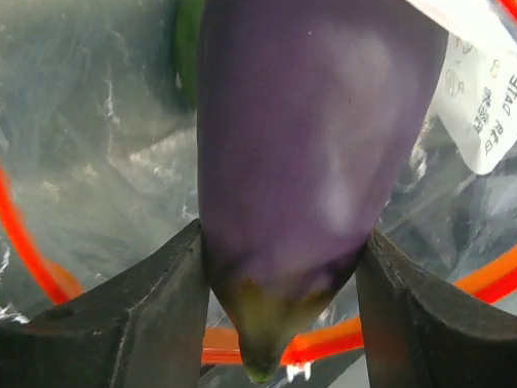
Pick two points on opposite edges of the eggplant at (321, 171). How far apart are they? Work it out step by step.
Real size ≈ 5.6 cm
Edges: (198, 124), (389, 197)
Apparent size = √((389 - 198)² + (197 - 124)²) = 204 px
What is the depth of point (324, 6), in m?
0.104
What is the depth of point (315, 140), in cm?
10.8
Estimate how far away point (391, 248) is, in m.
0.111
